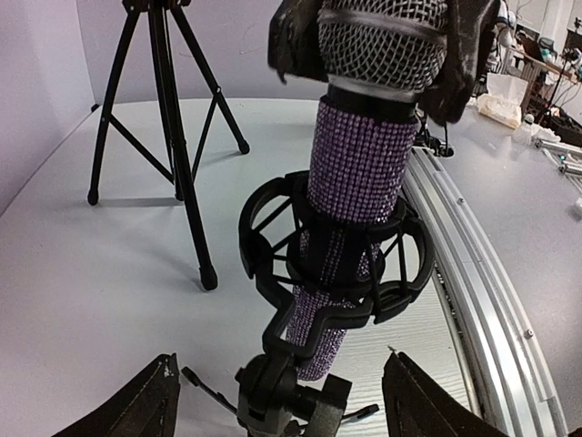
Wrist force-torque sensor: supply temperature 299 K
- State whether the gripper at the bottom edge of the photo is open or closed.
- Open
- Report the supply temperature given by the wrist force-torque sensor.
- 299 K
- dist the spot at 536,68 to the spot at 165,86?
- 322.2 cm
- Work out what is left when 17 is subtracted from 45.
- 28
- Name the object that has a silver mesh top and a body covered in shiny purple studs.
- A microphone
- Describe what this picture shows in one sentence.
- A sparkly purple microphone in a black shock mount stands over a white surface, with black tripod legs behind it, a metal rail to the right and a gripper's fingers at the bottom edge.
